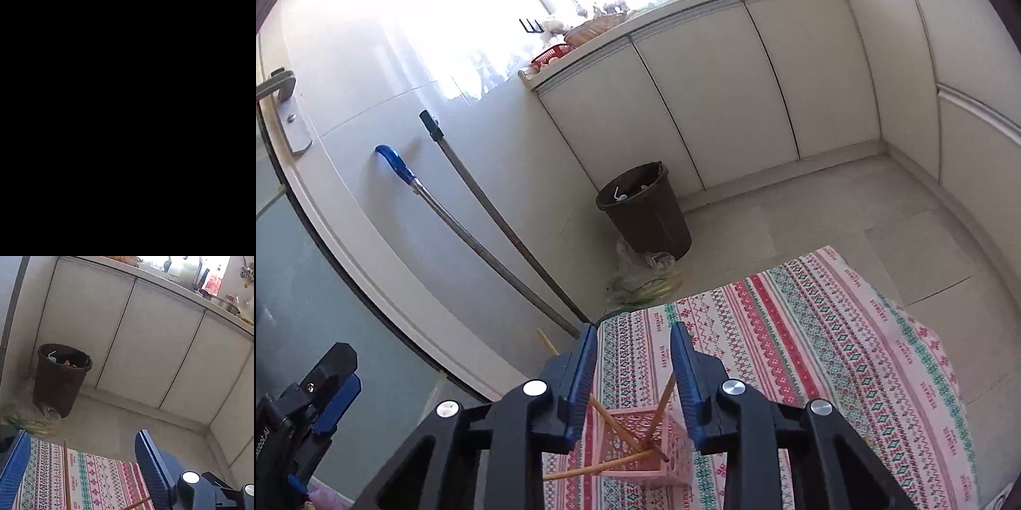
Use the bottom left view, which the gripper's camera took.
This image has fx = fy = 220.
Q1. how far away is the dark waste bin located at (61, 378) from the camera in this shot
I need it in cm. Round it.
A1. 91cm

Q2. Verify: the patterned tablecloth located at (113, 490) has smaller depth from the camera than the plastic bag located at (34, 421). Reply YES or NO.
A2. YES

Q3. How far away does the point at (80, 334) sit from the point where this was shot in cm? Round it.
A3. 112cm

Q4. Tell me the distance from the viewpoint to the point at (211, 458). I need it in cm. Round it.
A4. 126cm

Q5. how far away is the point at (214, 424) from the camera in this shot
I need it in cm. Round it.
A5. 139cm

